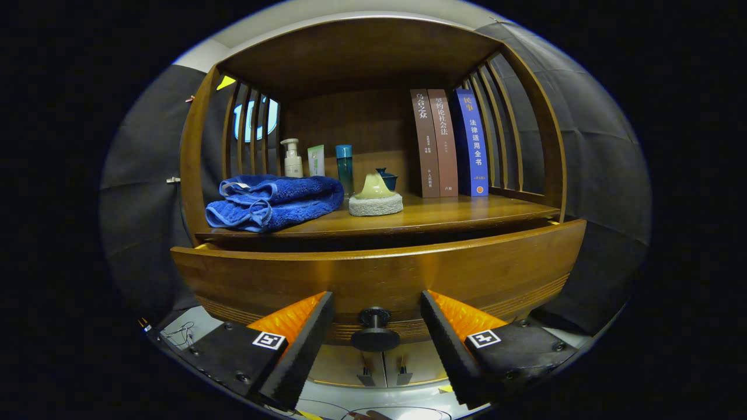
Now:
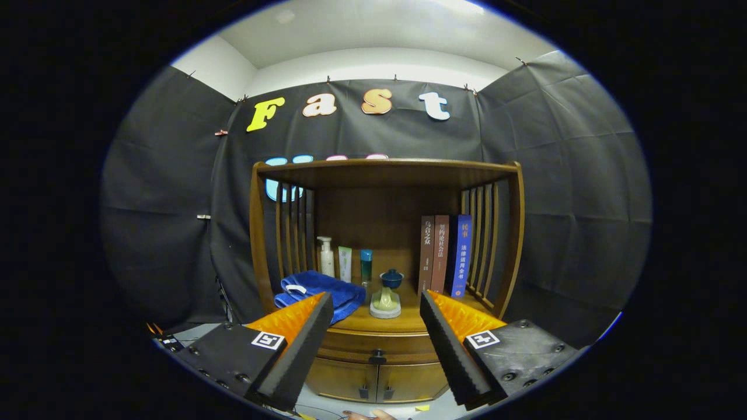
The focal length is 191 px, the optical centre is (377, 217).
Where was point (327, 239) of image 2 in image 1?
[292, 140]
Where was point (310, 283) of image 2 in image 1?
[260, 181]
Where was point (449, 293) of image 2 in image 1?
[468, 190]
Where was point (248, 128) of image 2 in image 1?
[220, 87]
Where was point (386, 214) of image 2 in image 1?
[367, 113]
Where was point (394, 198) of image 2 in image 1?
[374, 96]
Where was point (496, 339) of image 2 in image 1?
on the gripper
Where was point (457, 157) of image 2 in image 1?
hidden
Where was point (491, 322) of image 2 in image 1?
on the gripper
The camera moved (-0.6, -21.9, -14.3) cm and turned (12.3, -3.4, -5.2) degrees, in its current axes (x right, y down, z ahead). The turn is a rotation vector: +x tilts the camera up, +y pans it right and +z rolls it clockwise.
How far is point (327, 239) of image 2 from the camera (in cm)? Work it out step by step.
Match in image 1: (292, 140)
Lens distortion: too large to triangulate
Estimated depth ~ 58.7 cm
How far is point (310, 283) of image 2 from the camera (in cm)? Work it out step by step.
Match in image 1: (260, 181)
Lens distortion: too large to triangulate
Estimated depth ~ 44.1 cm
